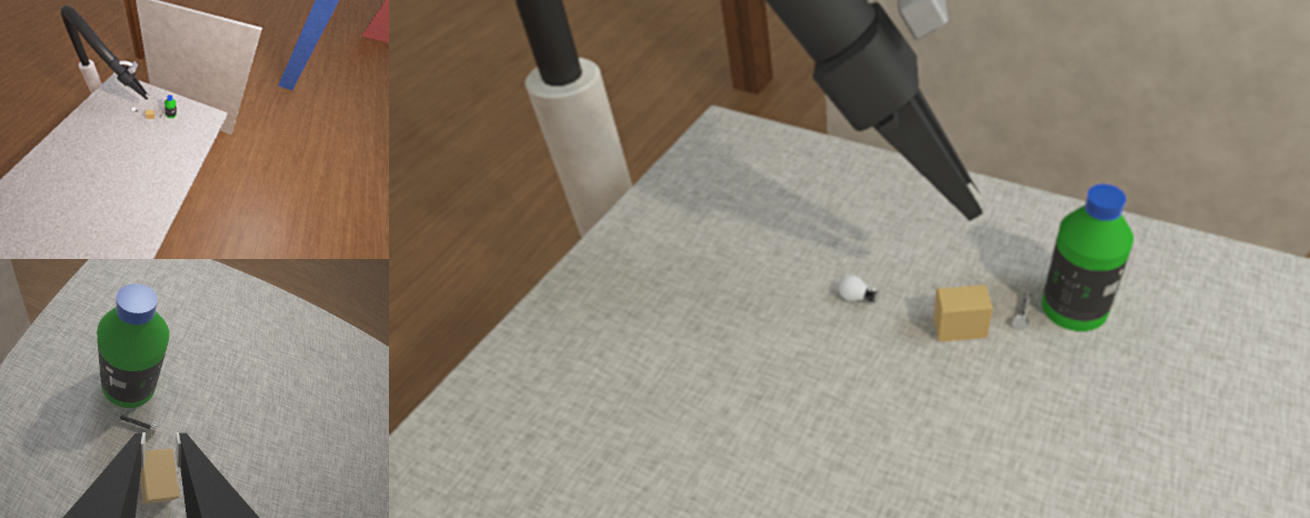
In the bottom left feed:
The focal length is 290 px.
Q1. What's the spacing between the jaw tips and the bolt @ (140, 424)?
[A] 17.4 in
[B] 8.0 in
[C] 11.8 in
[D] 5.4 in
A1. [D] 5.4 in

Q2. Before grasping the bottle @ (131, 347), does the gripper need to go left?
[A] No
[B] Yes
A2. [B] Yes

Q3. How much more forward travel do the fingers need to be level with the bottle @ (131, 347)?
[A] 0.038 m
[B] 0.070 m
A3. [B] 0.070 m

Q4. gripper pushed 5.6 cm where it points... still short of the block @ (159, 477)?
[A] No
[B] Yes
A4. [B] Yes

